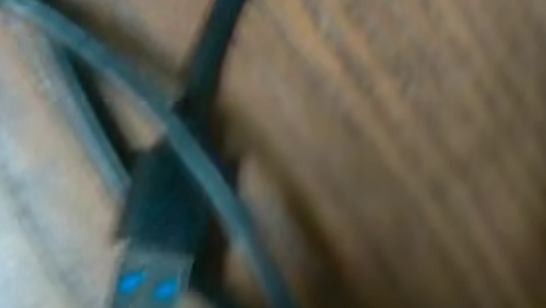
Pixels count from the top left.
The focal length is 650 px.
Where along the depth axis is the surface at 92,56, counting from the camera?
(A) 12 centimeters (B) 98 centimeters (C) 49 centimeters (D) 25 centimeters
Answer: A
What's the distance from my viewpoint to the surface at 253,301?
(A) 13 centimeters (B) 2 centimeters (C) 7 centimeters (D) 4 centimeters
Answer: A
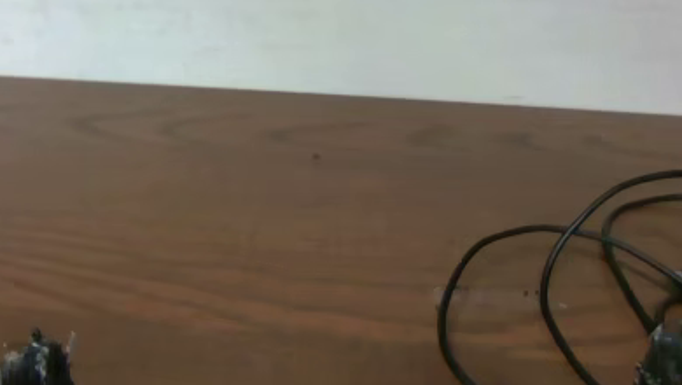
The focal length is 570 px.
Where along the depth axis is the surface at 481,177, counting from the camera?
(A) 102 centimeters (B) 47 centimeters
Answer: B
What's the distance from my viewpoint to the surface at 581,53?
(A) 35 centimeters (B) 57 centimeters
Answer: B
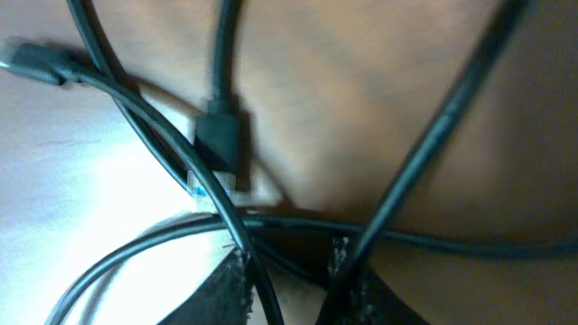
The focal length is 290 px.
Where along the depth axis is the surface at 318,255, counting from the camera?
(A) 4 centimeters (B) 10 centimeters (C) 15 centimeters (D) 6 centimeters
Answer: B
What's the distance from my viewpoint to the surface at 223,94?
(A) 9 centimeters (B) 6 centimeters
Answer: A
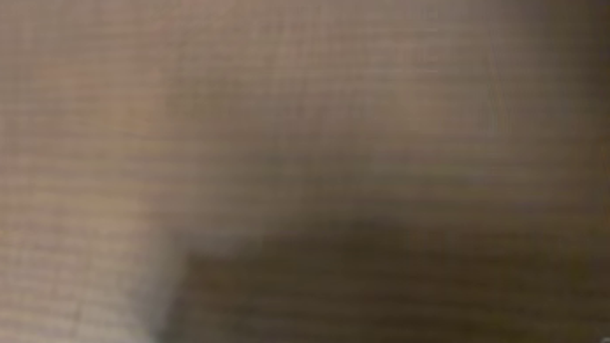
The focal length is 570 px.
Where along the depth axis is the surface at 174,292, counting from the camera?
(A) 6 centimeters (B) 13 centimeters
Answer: B
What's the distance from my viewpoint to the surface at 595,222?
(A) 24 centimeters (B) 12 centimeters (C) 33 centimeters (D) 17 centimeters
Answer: B
